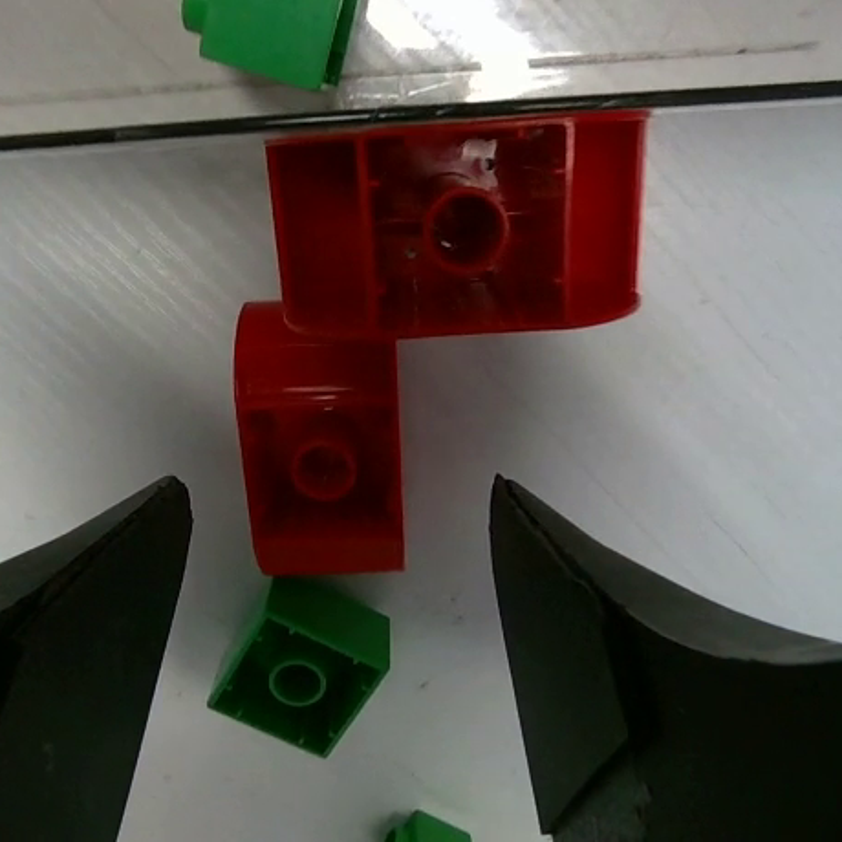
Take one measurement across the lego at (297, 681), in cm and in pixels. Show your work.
Actual span ≈ 3.6 cm
Endpoints: (273, 735), (339, 594)
Span in the image = √((339 - 273)² + (735 - 594)²) = 156 px
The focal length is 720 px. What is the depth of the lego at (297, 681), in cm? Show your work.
Distance from the camera = focal length · actual span / span in the image = 720 · 3.6 / 156 = 16.6 cm
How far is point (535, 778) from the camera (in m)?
0.110
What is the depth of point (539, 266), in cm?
11.0
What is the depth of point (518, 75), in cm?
13.7
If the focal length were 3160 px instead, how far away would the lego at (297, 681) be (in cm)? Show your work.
Distance from the camera = focal length · actual span / span in the image = 3160 · 3.6 / 156 = 72.9 cm
